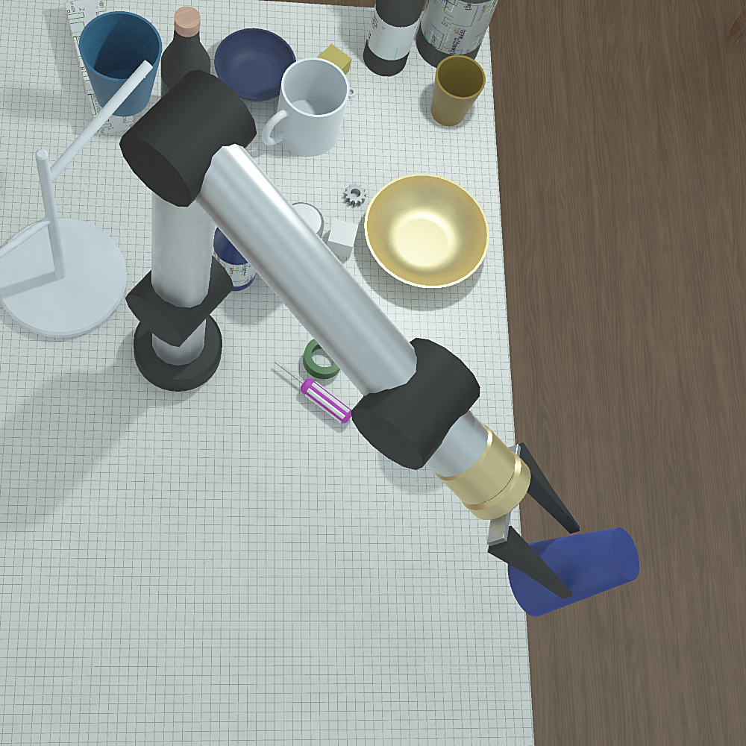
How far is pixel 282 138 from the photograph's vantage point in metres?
1.758

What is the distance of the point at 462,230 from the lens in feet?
5.796

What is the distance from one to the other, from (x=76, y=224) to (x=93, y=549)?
0.408 meters

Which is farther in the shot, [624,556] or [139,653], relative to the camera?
[139,653]

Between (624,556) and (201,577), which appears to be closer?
(624,556)

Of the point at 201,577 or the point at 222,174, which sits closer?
the point at 222,174

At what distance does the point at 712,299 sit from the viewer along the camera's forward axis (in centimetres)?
251.4

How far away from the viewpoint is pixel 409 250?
5.755ft

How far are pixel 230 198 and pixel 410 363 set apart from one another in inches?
8.34

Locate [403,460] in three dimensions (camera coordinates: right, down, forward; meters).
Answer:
(0.028, 0.079, 1.221)

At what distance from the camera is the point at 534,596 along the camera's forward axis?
4.429 feet

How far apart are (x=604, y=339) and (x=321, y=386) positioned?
92.9 cm

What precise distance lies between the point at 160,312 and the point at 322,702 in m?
0.480

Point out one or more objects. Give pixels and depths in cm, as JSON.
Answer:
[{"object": "screwdriver", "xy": [323, 398], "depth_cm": 165.0}, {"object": "cup", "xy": [577, 568], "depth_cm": 132.3}]

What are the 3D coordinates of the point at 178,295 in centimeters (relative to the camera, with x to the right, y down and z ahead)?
(-20.3, -8.2, 142.4)

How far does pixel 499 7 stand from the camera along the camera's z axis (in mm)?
2670

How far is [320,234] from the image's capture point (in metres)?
1.603

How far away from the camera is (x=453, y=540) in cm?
163.3
